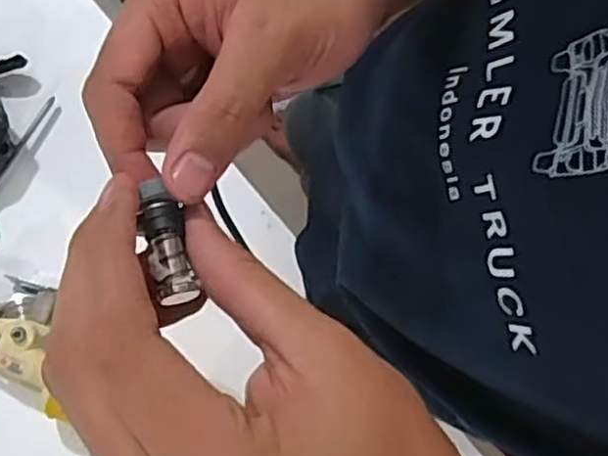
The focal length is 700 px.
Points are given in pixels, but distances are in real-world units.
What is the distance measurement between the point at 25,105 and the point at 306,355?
48.7 cm

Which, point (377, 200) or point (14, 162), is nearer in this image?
point (377, 200)

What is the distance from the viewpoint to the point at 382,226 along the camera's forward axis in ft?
1.408

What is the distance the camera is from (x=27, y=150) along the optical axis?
593 mm

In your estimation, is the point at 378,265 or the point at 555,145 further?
the point at 378,265

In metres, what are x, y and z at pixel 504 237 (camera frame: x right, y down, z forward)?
(0.083, 0.002, 0.317)

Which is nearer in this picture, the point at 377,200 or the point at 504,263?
the point at 504,263

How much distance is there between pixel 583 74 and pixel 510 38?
5.0 cm

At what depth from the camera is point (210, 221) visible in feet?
0.771

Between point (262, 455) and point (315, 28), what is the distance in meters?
0.145

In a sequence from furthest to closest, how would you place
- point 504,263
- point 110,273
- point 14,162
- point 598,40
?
point 14,162
point 504,263
point 598,40
point 110,273

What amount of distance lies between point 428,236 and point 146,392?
0.773 feet

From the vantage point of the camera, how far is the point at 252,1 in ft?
0.797

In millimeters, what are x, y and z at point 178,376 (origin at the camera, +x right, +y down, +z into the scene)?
(-32, 36, 177)

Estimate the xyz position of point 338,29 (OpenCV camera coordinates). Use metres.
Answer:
(0.013, -0.074, 0.257)

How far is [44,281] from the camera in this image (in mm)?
588

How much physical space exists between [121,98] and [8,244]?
39.9 centimetres

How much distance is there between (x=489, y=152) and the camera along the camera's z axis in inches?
12.57

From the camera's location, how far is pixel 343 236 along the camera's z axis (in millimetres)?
494

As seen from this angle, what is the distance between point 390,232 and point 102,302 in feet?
0.871

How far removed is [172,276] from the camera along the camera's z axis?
22.4 centimetres

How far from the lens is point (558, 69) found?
11.88 inches

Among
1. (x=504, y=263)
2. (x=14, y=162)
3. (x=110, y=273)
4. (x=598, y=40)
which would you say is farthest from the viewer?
(x=14, y=162)
